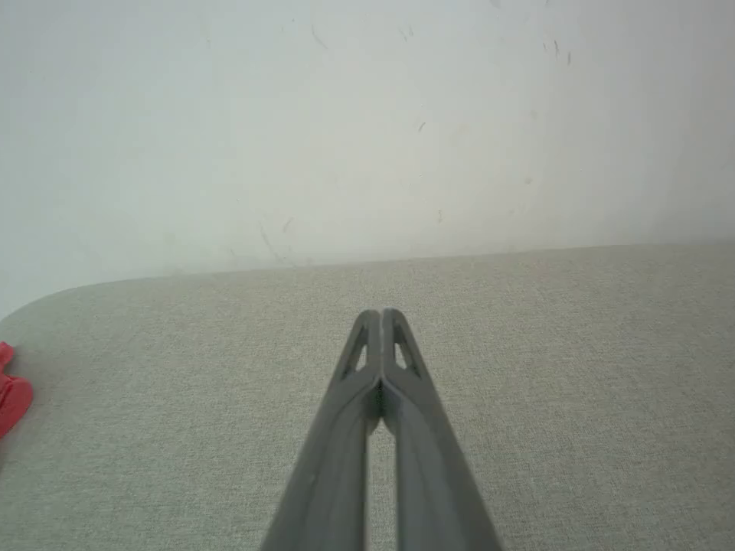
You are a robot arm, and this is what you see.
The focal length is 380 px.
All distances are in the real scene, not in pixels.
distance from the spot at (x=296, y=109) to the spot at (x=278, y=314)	268 mm
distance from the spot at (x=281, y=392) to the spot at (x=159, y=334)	154 mm
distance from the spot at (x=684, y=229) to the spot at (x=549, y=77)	351 mm
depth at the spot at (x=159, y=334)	355 mm
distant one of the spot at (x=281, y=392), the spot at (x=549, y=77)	the spot at (x=549, y=77)
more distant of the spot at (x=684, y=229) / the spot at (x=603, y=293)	the spot at (x=684, y=229)
